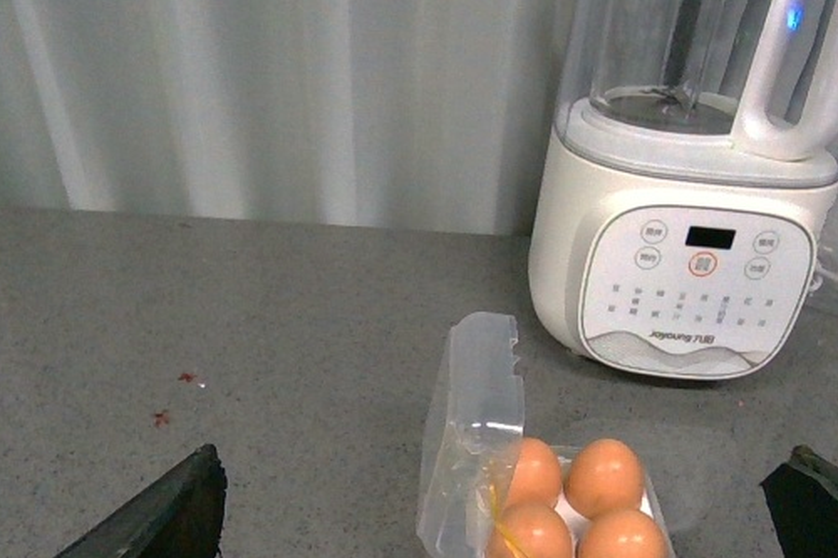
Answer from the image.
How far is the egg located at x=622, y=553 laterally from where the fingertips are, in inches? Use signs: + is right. 3.1
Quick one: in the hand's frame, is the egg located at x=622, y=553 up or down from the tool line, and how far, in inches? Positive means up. -7.0
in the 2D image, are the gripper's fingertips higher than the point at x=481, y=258 no
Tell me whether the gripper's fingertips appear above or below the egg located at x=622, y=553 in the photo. above
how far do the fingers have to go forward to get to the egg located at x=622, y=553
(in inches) 5.5
